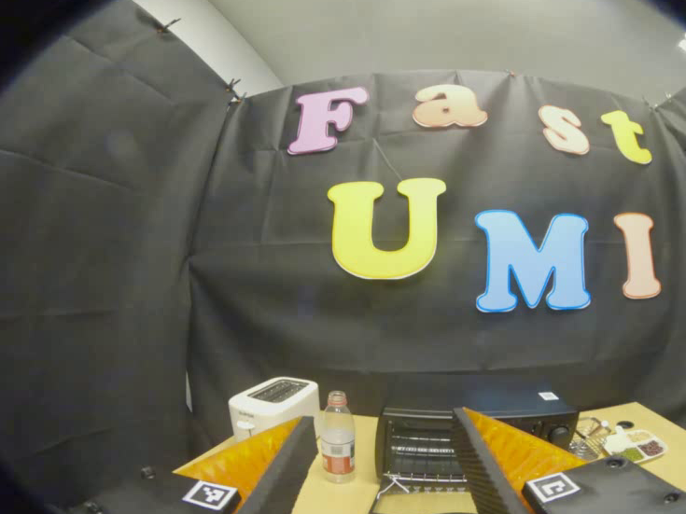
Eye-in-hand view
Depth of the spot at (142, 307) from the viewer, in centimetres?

71.0 centimetres

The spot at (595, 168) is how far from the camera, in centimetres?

69.4 centimetres

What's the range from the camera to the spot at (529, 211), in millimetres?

740 millimetres

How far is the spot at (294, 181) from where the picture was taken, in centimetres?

97.9 centimetres

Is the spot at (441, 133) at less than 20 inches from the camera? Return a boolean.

False

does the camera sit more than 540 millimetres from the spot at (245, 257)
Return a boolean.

True

